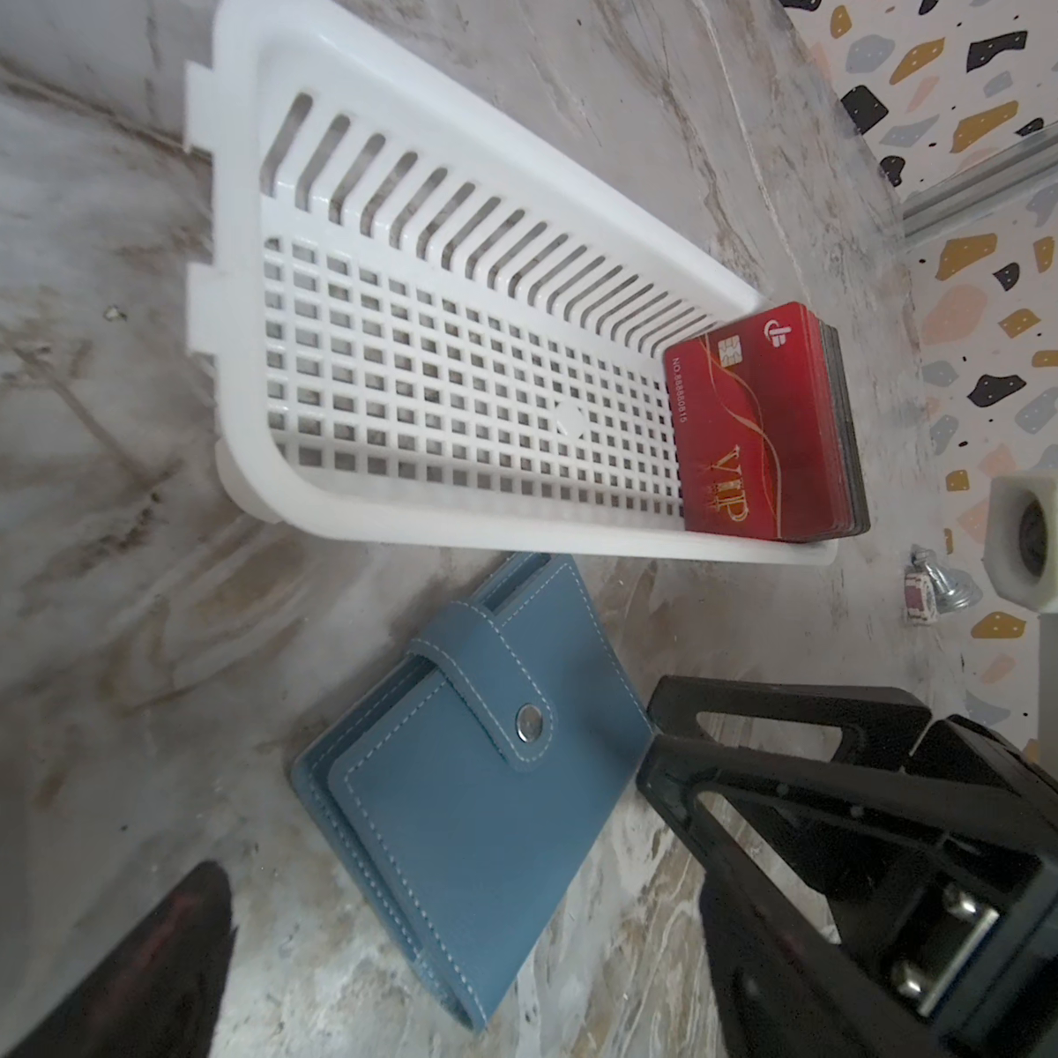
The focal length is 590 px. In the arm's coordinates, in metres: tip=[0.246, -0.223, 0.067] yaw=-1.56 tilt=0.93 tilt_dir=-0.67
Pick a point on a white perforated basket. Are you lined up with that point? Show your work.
White perforated basket: pixel (456, 368)
Spot straight below the gripper: (297, 836)
Error right in the picture ≈ 0.041 m
Error up in the picture ≈ 0.122 m
Picture right, in the arm's axes = (cos(yaw), sin(yaw)) = (cos(-1.56), sin(-1.56)) = (0.011, -1.000)
Picture up, in the arm's axes = (-sin(yaw), cos(yaw)) = (1.000, 0.011)
Move = error right × picture right + error up × picture up = 0.041 × (0.011, -1.000) + 0.122 × (1.000, 0.011) = (0.122, -0.040) m
Goal = tip + move = (0.246, -0.223) + (0.122, -0.040) = (0.368, -0.263) m
Length of the move = √(0.122² + (-0.040)²) = 0.128 m
Lined up (within 0.02 m)? 0.128 ≥ 0.02, so no
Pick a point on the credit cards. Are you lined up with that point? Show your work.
Credit cards: pixel (760, 420)
Spot straight below the gripper: (297, 836)
Error right in the picture ≈ 0.170 m
Error up in the picture ≈ 0.129 m
Picture right, in the arm's axes = (cos(yaw), sin(yaw)) = (cos(-1.56), sin(-1.56)) = (0.011, -1.000)
Picture up, in the arm's axes = (-sin(yaw), cos(yaw)) = (1.000, 0.011)
Move = error right × picture right + error up × picture up = 0.170 × (0.011, -1.000) + 0.129 × (1.000, 0.011) = (0.131, -0.169) m
Goal = tip + move = (0.246, -0.223) + (0.131, -0.169) = (0.377, -0.392) m
Length of the move = √(0.131² + (-0.169)²) = 0.214 m
Lined up (within 0.02 m)? 0.214 ≥ 0.02, so no
